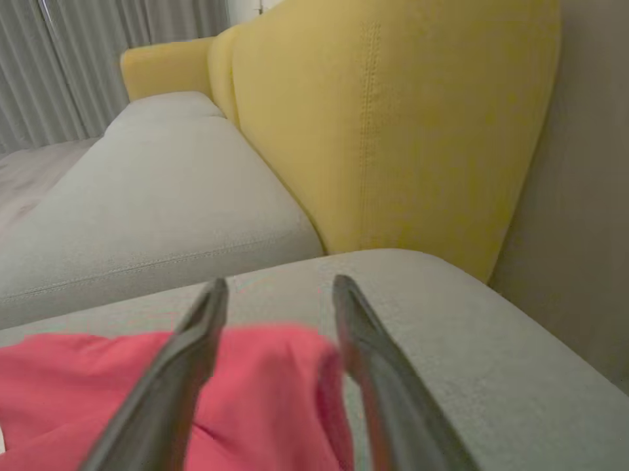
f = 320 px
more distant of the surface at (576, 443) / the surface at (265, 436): surface at (576, 443)
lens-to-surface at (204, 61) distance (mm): 2281
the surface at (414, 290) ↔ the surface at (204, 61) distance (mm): 2490
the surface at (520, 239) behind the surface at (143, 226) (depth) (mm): 84
